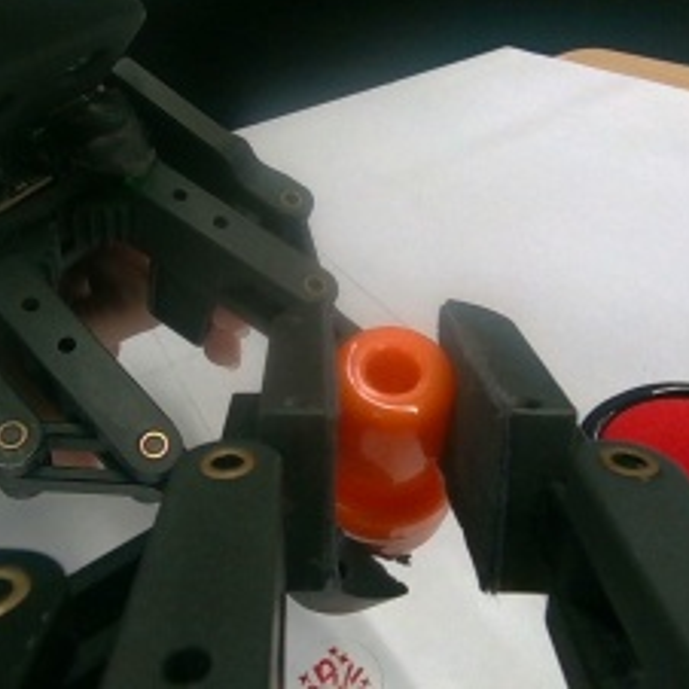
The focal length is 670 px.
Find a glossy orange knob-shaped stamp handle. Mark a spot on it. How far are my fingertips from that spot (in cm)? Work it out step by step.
Where the fingertips would meet: pixel (380, 361), depth ≈ 11.2 cm
Glossy orange knob-shaped stamp handle: pixel (394, 367), depth ≈ 9.3 cm
Forward = object depth − fingertip depth = 9.3 − 11.2 = -1.9 cm
Right of the fingertips ≈ 0.1 cm
Down from the fingertips ≈ 0.0 cm
Distance = √(forward² + right² + down²) = √((-1.9)² + 0.1² + 0.0²) = 1.9 cm
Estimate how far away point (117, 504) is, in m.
0.221
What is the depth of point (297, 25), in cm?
62.3
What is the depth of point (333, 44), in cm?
64.8
